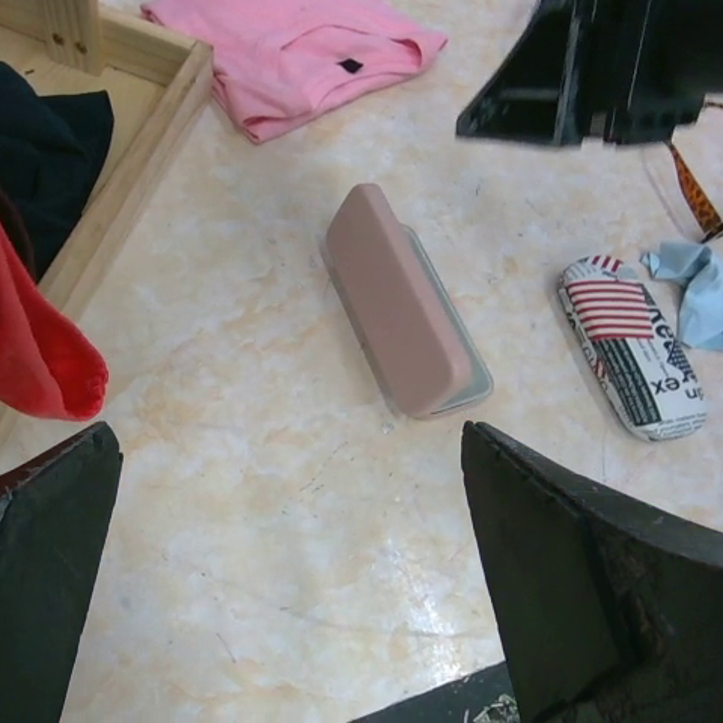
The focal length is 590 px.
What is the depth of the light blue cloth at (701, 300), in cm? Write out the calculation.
Physical size ≈ 8.8 cm
Edges: (701, 246), (701, 348)
Size in pixels = 348 - 246 = 102 px
Depth = focal length * physical size / size in pixels = 590 * 8.8 / 102 = 50.9 cm
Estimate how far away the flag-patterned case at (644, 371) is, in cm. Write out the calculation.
Physical size ≈ 15.7 cm
Edges: (582, 259), (680, 437)
Size in pixels = sqrt((680 - 582)^2 + (437 - 259)^2) = 203 px
Depth = focal length * physical size / size in pixels = 590 * 15.7 / 203 = 45.6 cm
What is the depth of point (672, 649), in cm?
6.7
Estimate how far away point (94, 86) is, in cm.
51.2
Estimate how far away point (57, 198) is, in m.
0.398
